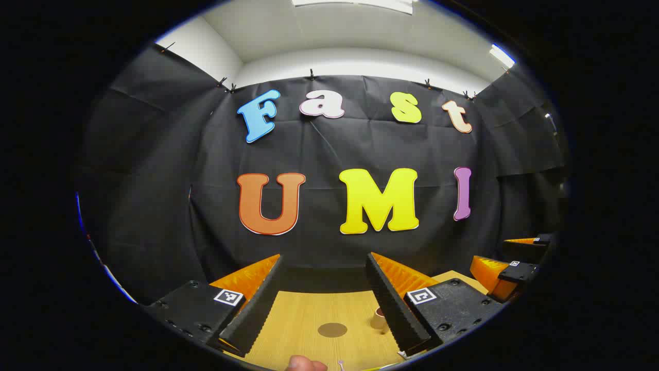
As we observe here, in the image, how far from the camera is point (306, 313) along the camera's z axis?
0.400 m

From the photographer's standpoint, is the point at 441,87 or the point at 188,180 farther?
the point at 441,87

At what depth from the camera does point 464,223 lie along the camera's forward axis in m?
0.620

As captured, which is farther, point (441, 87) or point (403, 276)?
point (441, 87)

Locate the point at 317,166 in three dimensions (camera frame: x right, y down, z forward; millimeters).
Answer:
(-47, -103, 644)

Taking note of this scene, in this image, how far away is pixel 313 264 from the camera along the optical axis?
0.600 m

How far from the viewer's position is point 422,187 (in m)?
0.643

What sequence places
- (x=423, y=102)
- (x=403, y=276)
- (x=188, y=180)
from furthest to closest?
(x=423, y=102) > (x=188, y=180) > (x=403, y=276)

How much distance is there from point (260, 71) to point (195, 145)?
0.760m

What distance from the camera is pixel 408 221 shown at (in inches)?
24.83

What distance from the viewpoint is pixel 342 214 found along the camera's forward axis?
24.56 inches

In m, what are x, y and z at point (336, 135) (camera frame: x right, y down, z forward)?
(0.028, -0.259, 0.663)

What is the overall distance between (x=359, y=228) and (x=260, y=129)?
2.152 ft

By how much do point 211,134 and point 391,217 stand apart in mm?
933

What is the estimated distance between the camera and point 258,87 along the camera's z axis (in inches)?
27.45

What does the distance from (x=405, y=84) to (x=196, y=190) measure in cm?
127.9

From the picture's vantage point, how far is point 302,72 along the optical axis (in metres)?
0.795
